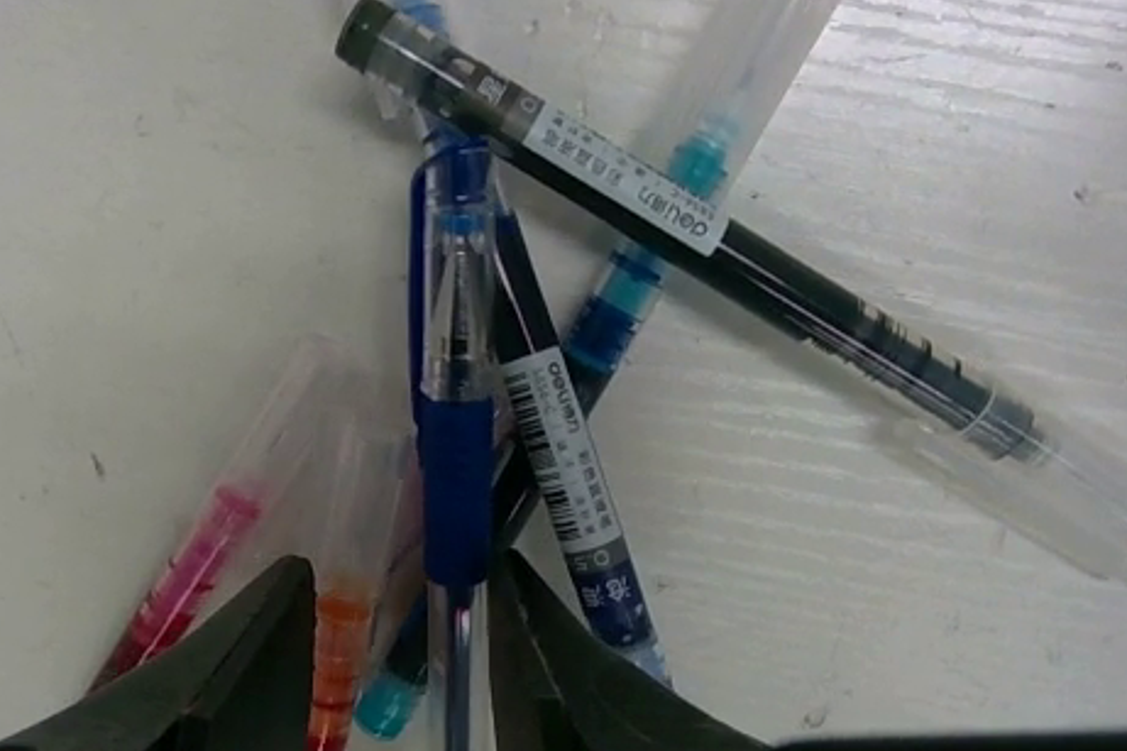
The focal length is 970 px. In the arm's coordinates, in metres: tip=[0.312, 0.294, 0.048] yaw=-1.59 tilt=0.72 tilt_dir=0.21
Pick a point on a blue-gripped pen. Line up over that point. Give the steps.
Blue-gripped pen: pixel (455, 417)
Spot straight below the gripper: (408, 563)
Offset right in the picture ≈ 0.010 m
Offset up in the picture ≈ 0.025 m
Picture right, in the arm's axes = (cos(yaw), sin(yaw)) = (cos(-1.59), sin(-1.59)) = (-0.019, -1.000)
Picture up, in the arm's axes = (-sin(yaw), cos(yaw)) = (1.000, -0.019)
Move = offset right × picture right + offset up × picture up = 0.010 × (-0.019, -1.000) + 0.025 × (1.000, -0.019) = (0.025, -0.010) m
New position = tip + move = (0.312, 0.294) + (0.025, -0.010) = (0.337, 0.284) m
Length of the move = √(0.025² + (-0.010)²) = 0.027 m
Lined up before the move (within 0.02 m)? 0.027 ≥ 0.02, so no
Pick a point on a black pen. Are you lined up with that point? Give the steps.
Black pen: pixel (675, 196)
Spot straight below the gripper: (408, 563)
Offset right in the picture ≈ 0.040 m
Offset up in the picture ≈ 0.056 m
Picture right, in the arm's axes = (cos(yaw), sin(yaw)) = (cos(-1.59), sin(-1.59)) = (-0.019, -1.000)
Picture up, in the arm's axes = (-sin(yaw), cos(yaw)) = (1.000, -0.019)
Move = offset right × picture right + offset up × picture up = 0.040 × (-0.019, -1.000) + 0.056 × (1.000, -0.019) = (0.055, -0.041) m
New position = tip + move = (0.312, 0.294) + (0.055, -0.041) = (0.367, 0.253) m
Length of the move = √(0.055² + (-0.041)²) = 0.069 m
Lined up (within 0.02 m)? 0.069 ≥ 0.02, so no
